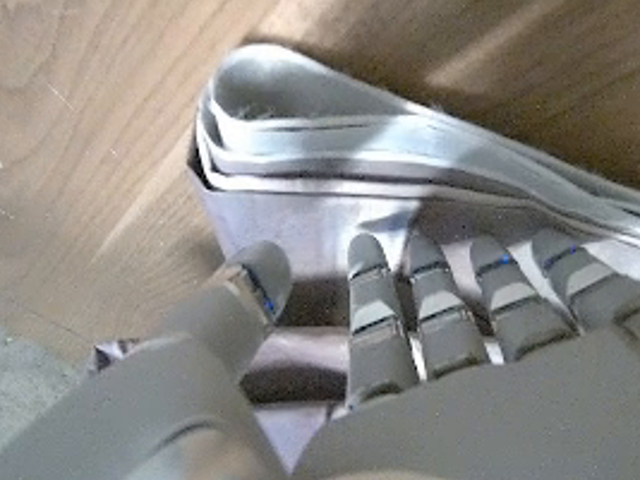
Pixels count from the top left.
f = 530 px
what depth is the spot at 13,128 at ~303 millimeters.
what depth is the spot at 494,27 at ~138 millimeters.
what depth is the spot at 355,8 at ~152 millimeters.
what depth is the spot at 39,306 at ~658 millimeters.
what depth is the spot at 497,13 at ~135 millimeters.
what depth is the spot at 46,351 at ~892 millimeters.
